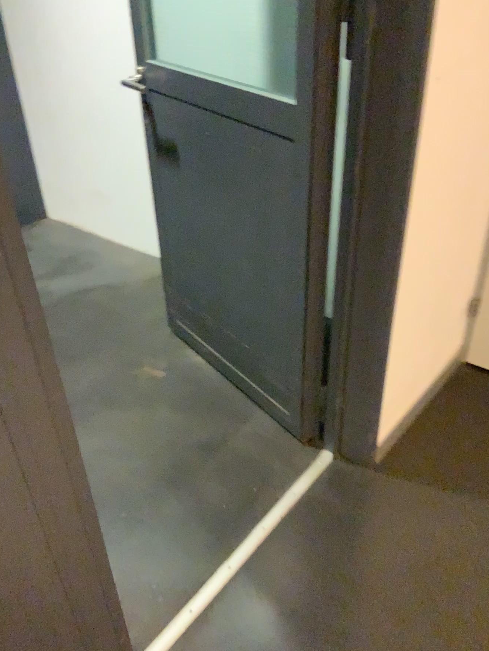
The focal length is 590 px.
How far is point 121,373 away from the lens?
2.26 meters

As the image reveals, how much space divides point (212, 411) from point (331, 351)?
56 centimetres

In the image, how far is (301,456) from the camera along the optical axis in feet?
6.09

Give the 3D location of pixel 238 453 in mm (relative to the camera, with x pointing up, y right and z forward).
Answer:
(-408, -21, 1890)

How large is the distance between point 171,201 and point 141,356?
0.64m

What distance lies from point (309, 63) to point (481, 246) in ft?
3.28

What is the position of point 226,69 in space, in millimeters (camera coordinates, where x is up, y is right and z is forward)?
(669, -46, 1550)

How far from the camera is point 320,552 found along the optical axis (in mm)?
1579

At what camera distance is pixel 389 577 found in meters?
1.51

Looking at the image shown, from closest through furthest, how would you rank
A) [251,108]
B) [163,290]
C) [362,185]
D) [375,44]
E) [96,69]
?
[375,44] < [362,185] < [251,108] < [163,290] < [96,69]

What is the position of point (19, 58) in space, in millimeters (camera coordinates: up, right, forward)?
(1355, -1140, 3008)

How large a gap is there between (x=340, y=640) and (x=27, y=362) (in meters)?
1.05

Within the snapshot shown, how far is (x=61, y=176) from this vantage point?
3276 mm

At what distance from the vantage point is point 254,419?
2.01m

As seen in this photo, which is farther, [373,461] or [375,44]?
[373,461]

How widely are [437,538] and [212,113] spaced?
132 centimetres

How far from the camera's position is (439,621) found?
4.63ft

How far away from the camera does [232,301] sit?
1.96 meters

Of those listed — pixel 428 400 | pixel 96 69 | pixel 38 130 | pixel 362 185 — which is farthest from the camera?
pixel 38 130

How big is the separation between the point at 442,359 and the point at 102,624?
4.74 ft

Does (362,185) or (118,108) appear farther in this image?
(118,108)

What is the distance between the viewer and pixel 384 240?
1400 millimetres

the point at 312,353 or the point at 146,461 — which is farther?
the point at 146,461
